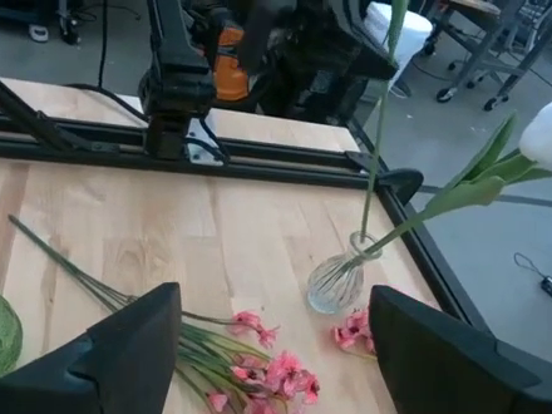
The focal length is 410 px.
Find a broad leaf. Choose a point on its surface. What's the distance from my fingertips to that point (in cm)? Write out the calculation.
Where the fingertips would meet: at (278, 296), depth ~ 10.9 cm
Broad leaf: at (478, 193), depth ~ 29.2 cm
Forward = object depth - fingertip depth = 29.2 - 10.9 = 18.3 cm
Right of the fingertips ~ 16.3 cm
Down from the fingertips ~ -4.3 cm
Straight-line distance = sqrt(forward**2 + right**2 + down**2) = sqrt(18.3**2 + 16.3**2 + (-4.3)**2) = 24.9 cm
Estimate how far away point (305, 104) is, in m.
2.27
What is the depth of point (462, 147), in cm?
293.9
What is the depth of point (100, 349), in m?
0.07
